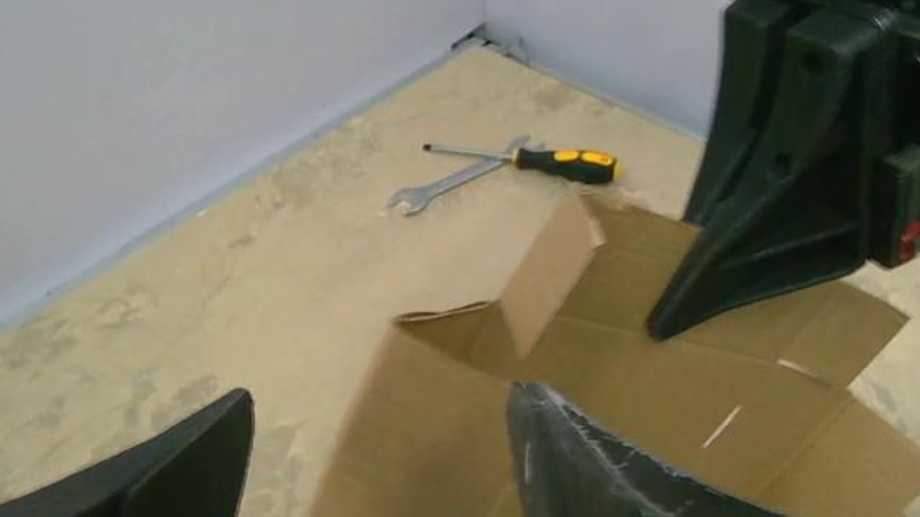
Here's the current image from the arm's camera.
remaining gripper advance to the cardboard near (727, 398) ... 8.1 cm
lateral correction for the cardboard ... 15.8 cm to the right
